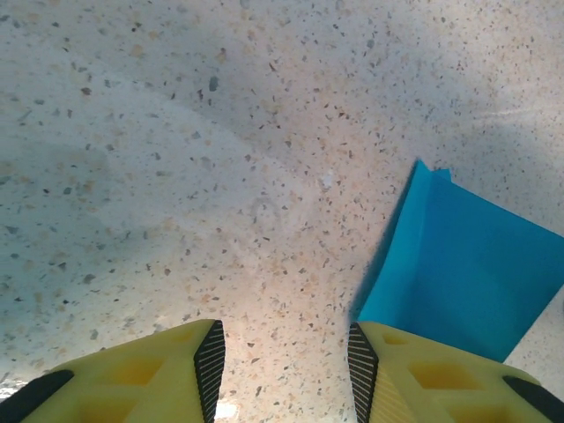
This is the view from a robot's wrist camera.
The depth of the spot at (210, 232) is 0.128 metres.
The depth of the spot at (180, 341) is 0.076 metres.
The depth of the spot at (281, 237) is 0.145 metres.
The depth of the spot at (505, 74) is 0.233 metres.
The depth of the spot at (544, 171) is 0.279 metres.
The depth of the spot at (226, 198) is 0.130 metres.
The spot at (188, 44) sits 0.118 metres from the camera.
